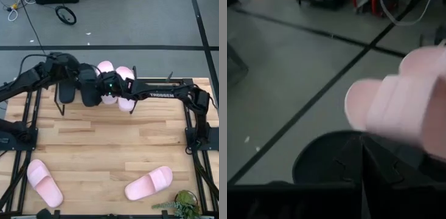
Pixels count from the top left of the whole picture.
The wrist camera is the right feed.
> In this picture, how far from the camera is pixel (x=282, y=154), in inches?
59.2 inches
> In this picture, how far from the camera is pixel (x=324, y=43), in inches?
91.9 inches
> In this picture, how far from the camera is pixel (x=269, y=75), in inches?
86.5 inches
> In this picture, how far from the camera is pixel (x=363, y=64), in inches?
75.5 inches
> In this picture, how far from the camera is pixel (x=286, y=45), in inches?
99.0 inches
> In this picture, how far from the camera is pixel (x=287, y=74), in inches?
83.7 inches
